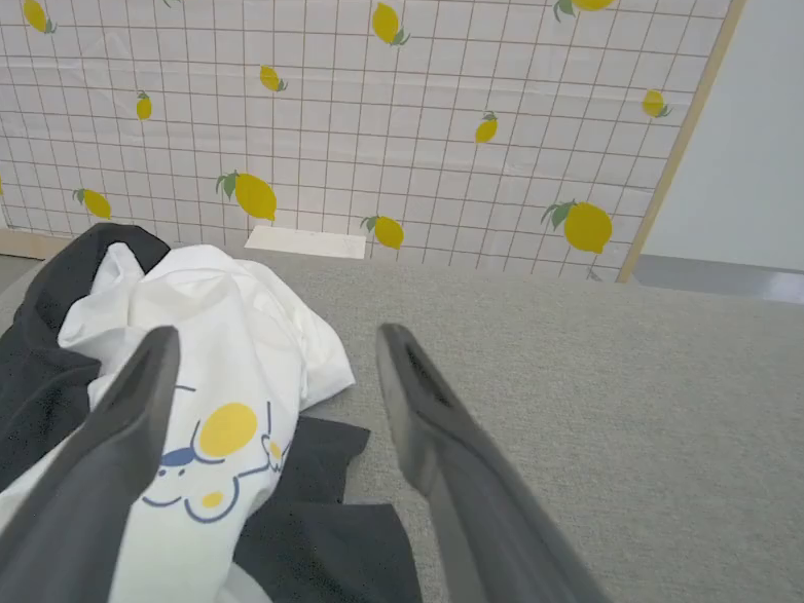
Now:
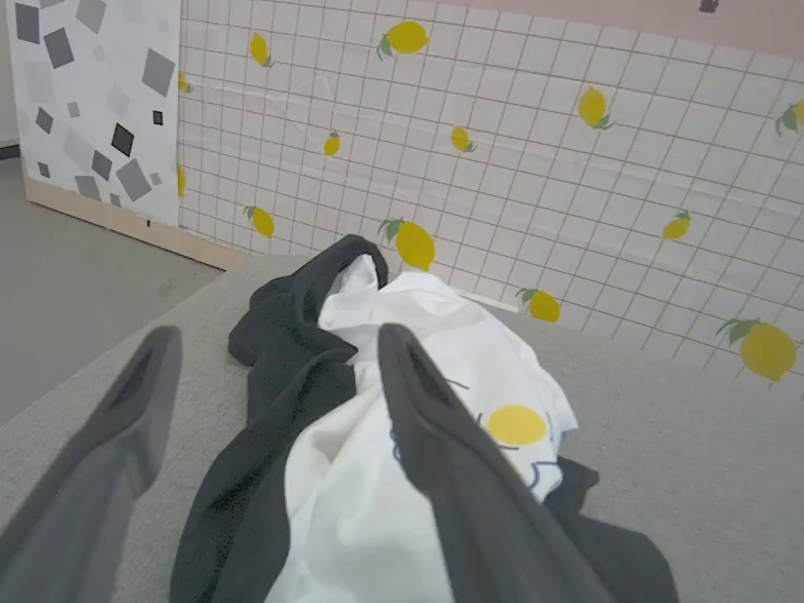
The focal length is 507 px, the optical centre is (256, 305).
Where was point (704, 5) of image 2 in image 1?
out of view
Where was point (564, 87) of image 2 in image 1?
[355, 7]
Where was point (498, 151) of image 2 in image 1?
[309, 85]
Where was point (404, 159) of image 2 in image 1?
[220, 110]
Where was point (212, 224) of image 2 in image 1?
[43, 217]
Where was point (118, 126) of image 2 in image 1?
out of view
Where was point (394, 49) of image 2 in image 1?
out of view
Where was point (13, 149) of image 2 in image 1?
out of view
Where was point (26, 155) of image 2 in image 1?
out of view
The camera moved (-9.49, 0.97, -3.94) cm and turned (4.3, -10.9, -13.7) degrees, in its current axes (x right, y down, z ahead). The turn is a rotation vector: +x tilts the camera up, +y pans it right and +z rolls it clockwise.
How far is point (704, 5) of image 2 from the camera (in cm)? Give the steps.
In image 1: out of view, so can't triangulate
Depth by eye ≈ 66.8 cm
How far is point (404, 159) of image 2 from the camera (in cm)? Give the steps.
In image 1: (220, 110)
Lens distortion: small
Without the rotation = (220, 110) rotated by (-4.3, 10.9, 13.7) degrees = (358, 159)
Parallax in x = 358 - 404 = -46 px
Pixels from centre = 358 - 256 = 102 px
Depth = (focal length · move right - pixels from centre · move ahead) / parallax = (507 · (-9.49) - 102 · (-3.94)) / (-46) = (-4811.43 - (-401.88)) / (-46) = -4409.55 / (-46) = 95.9 cm
